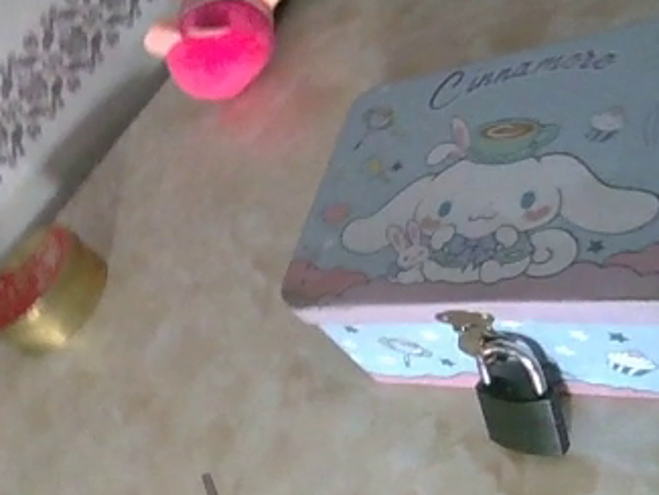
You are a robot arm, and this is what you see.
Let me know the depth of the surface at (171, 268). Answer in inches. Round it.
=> Around 22 in
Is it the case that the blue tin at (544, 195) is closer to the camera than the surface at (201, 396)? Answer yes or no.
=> Yes
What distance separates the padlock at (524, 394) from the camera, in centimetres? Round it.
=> Around 31 cm
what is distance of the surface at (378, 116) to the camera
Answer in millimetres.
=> Around 385 mm
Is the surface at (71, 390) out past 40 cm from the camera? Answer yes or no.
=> Yes
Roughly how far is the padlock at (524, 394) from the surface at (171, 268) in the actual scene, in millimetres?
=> Around 301 mm
